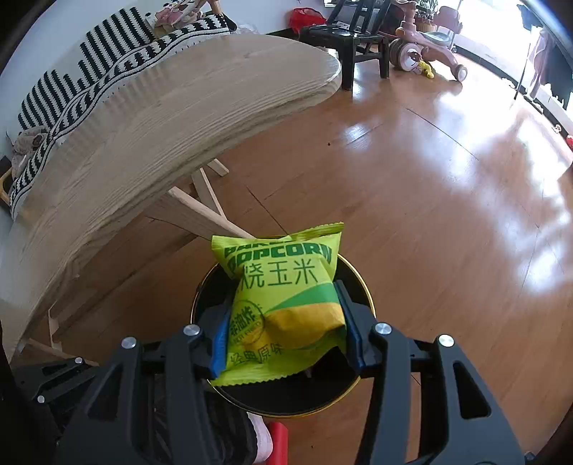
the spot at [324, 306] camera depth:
3.7in
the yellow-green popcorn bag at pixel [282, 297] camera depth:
3.8in
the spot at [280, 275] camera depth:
4.0in
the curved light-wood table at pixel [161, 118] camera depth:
7.0in
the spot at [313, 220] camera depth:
25.0in
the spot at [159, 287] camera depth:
24.2in
